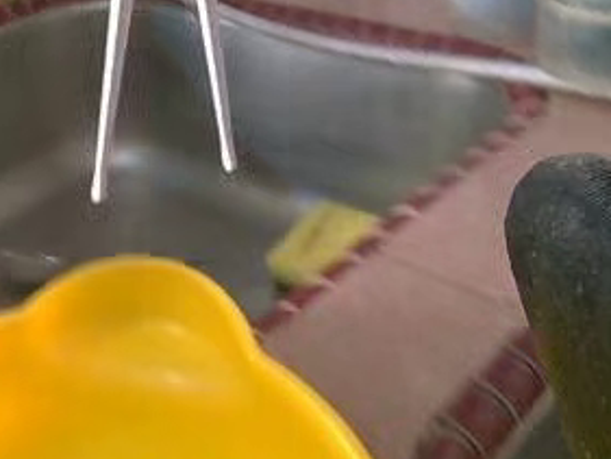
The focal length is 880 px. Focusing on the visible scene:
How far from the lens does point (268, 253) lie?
24.40 inches

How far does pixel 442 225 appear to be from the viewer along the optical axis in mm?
369

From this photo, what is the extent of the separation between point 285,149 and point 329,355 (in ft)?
1.116

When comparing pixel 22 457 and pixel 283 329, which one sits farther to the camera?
pixel 283 329

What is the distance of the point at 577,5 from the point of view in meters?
0.422

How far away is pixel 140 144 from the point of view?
0.705 meters

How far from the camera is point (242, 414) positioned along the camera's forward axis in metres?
0.202

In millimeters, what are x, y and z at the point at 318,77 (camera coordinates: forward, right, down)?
(574, 8, -100)

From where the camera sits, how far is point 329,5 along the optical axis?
0.599 m

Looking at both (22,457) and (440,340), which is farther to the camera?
(440,340)

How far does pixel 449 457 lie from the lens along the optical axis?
27.0cm

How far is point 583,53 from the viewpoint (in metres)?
0.433

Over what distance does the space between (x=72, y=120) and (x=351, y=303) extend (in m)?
0.440

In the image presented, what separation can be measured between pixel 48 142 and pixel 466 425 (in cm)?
50.4

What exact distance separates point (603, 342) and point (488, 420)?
0.668ft

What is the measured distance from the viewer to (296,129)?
2.008 ft

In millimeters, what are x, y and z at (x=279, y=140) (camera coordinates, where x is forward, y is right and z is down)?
(627, -20, -64)

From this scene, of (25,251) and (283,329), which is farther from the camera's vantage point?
(25,251)

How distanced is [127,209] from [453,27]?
11.43 inches

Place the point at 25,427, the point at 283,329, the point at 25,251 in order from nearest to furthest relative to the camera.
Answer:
the point at 25,427 → the point at 283,329 → the point at 25,251

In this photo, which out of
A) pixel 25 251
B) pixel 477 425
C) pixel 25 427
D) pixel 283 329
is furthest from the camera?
pixel 25 251

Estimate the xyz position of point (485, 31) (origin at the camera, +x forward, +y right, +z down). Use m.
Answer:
(0.518, 0.102, -0.115)

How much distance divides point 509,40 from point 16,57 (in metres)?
0.368
